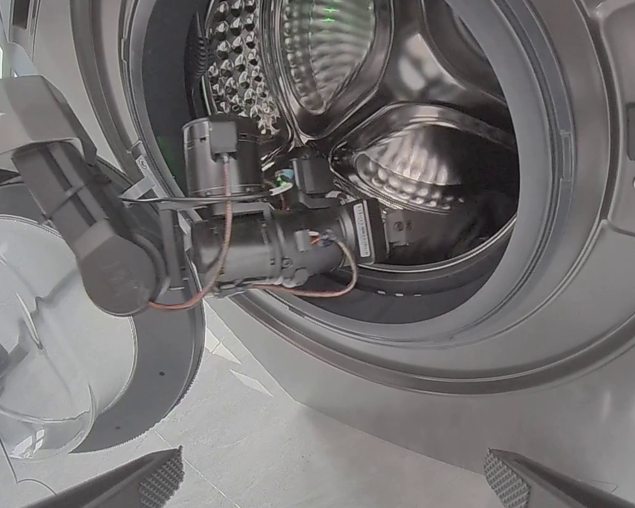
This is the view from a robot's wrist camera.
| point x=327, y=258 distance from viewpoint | 252 millimeters |
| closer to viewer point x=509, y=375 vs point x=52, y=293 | point x=509, y=375 |
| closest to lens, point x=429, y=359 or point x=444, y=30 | point x=429, y=359 |
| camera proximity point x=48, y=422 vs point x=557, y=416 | point x=557, y=416 |
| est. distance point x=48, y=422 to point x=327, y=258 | 462 millimeters |
